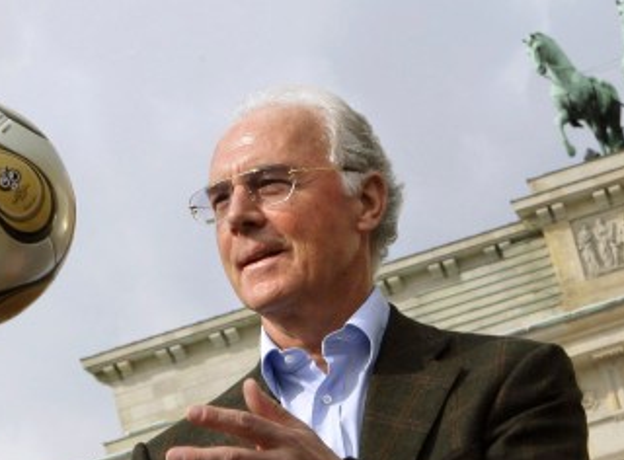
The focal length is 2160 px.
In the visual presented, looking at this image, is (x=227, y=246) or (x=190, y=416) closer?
(x=190, y=416)

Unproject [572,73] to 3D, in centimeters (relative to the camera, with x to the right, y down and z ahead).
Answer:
(432, -261, 3596)

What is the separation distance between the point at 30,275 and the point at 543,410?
1.43 metres

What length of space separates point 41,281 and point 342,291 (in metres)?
0.95

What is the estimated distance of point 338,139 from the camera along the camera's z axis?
473cm

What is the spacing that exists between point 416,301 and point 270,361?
30493mm

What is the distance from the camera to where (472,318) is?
34.7 meters

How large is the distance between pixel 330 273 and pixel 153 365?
31.8 m

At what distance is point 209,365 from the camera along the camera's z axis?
35946 mm

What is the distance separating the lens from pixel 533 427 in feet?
14.3

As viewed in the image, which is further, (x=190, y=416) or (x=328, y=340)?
(x=328, y=340)

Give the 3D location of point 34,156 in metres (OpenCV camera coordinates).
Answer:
(-0.69, -0.18, 5.39)

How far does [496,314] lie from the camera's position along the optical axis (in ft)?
114

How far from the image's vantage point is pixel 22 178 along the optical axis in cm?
527

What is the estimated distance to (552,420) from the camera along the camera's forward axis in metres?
4.39

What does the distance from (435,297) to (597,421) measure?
3.74m

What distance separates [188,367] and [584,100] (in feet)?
26.0

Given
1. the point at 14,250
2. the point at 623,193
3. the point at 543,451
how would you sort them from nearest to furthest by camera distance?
the point at 543,451, the point at 14,250, the point at 623,193

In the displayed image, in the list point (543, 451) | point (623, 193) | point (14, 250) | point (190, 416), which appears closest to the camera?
point (190, 416)

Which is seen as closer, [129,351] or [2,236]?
[2,236]

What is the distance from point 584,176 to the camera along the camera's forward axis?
34.4 meters

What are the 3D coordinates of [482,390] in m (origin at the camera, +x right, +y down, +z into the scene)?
(0.35, 0.33, 4.44)

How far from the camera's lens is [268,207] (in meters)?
4.58
